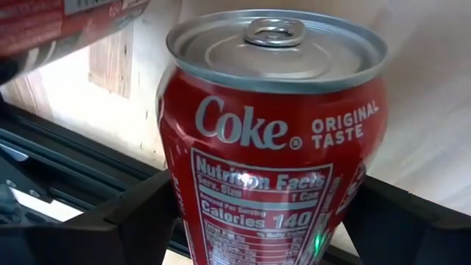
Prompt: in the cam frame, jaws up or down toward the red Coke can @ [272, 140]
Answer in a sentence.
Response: In my own camera frame, to point at the red Coke can @ [272, 140] I have to go up.

